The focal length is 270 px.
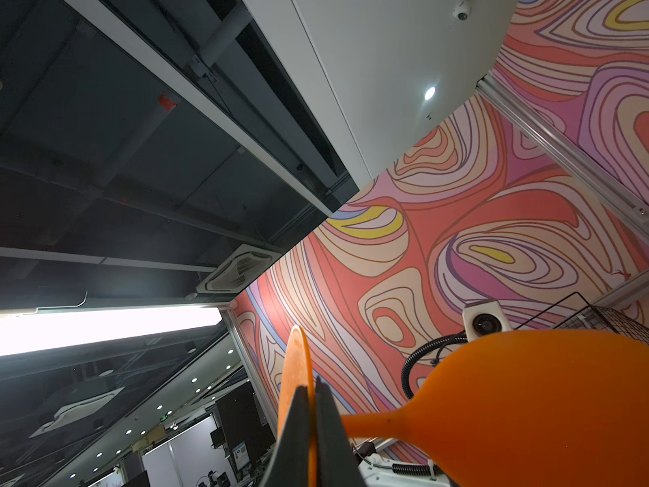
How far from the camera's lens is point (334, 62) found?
1921mm

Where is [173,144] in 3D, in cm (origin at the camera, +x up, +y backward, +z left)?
(88.8, -252.0, 145.1)

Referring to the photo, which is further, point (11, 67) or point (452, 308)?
point (11, 67)

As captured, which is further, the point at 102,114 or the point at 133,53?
the point at 102,114

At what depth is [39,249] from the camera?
5.844ft

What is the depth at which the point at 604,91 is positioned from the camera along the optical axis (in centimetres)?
56.3

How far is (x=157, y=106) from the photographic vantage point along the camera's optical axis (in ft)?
4.88

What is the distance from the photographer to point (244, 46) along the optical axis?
6.712 ft

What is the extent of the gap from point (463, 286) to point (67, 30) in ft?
8.00

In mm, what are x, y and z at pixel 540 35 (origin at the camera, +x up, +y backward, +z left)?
(406, -595, -446)

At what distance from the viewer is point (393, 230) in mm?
813

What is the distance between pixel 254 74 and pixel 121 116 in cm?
108.8

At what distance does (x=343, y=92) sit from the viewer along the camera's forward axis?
216.6 cm

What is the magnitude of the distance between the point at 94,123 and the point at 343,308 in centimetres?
236.5

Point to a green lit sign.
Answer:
(162, 418)

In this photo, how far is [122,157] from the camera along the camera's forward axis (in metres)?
1.58

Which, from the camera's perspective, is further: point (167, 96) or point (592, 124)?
point (167, 96)

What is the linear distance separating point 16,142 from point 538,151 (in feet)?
9.71
